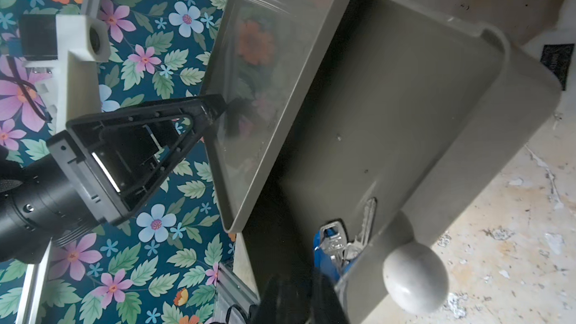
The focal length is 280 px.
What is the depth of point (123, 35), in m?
0.69
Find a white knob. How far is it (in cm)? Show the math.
Pixel: (415, 273)
Edges: (389, 292), (443, 265)
Size in the image = sqrt((443 - 389)^2 + (292 - 265)^2) = 60 px
Physical size ≈ 2.7 cm
Depth = focal length * physical size / size in the image = 280 * 2.7 / 60 = 12.6 cm
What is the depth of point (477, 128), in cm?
9.9
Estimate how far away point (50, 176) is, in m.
0.19
